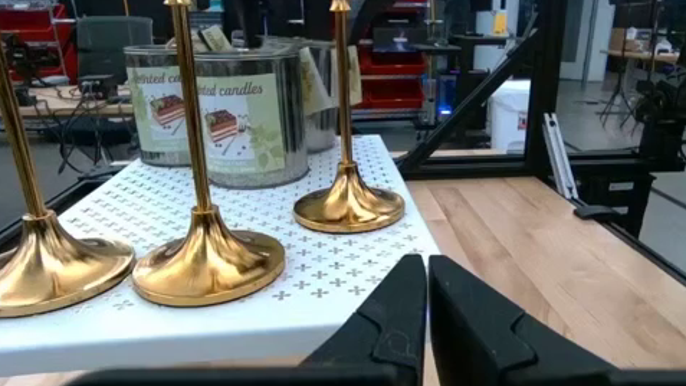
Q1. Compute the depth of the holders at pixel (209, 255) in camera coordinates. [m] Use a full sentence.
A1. In camera coordinates, the holders at pixel (209, 255) has a depth of 0.20m.

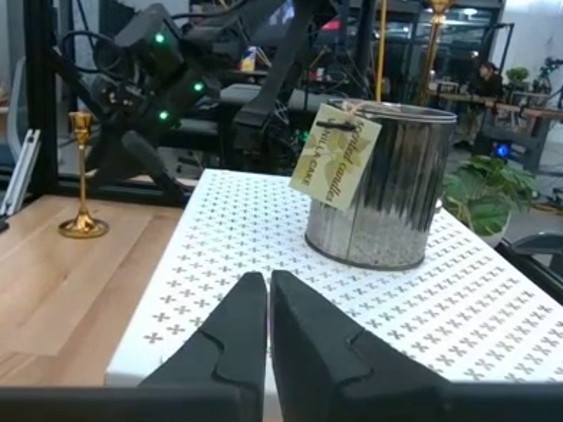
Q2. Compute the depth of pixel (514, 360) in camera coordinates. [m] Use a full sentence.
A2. In camera coordinates, pixel (514, 360) has a depth of 0.21m.

